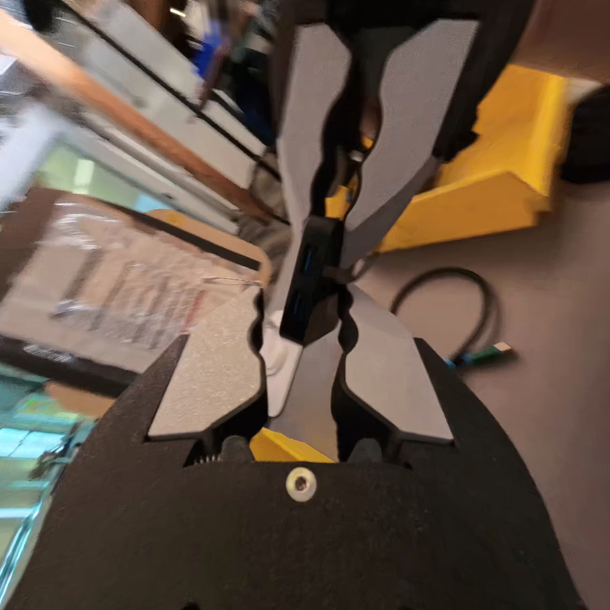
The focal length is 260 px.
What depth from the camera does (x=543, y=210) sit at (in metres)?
0.28

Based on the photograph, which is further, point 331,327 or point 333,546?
point 331,327

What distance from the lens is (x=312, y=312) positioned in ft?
0.38

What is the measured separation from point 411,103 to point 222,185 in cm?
320.6

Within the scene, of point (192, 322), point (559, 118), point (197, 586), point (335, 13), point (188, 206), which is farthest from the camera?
point (188, 206)

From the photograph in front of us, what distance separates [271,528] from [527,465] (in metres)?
0.27

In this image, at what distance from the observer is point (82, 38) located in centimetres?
358.2

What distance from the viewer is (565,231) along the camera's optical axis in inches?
10.25

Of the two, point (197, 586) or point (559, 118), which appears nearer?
point (197, 586)

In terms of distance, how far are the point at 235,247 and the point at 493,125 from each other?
442 mm

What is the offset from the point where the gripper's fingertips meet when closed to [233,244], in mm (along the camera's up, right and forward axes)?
(102, -129, 325)

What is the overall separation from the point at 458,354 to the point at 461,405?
9.38 inches

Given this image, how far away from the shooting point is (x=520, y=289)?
270 millimetres

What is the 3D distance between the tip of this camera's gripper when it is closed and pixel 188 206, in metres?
4.43

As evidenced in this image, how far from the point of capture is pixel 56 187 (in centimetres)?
337.6

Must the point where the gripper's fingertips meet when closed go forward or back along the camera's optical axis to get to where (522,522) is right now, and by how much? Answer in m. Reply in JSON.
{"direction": "back", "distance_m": 0.096}

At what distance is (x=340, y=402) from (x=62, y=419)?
7.18m

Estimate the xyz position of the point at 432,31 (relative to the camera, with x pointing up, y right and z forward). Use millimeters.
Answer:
(95, 44, 89)

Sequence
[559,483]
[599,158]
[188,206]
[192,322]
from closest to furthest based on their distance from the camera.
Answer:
[559,483], [599,158], [192,322], [188,206]

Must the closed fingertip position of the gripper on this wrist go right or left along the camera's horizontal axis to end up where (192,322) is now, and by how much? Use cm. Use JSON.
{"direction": "left", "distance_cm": 18.4}

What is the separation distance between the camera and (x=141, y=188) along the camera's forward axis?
11.892 feet

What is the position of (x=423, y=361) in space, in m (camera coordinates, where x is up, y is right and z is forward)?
(-0.018, 0.038, 0.083)

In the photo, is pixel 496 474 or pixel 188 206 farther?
pixel 188 206

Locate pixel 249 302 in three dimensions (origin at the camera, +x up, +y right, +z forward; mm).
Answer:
(1, -24, 110)

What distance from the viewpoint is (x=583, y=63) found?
146 millimetres

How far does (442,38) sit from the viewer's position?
8.8 centimetres

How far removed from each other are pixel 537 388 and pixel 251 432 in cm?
27.3
